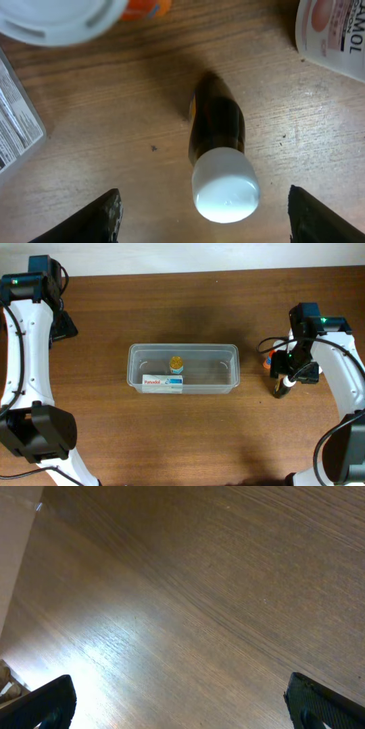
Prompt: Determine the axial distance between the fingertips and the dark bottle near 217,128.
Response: Approx. 3.2 centimeters.

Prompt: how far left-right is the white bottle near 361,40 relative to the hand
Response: About 7.6 centimeters to the right.

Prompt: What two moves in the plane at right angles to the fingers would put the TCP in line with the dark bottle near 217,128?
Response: It needs 1.1 centimeters to the right and 1.9 centimeters up.

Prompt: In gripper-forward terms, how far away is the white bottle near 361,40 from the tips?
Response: About 3.6 centimeters.

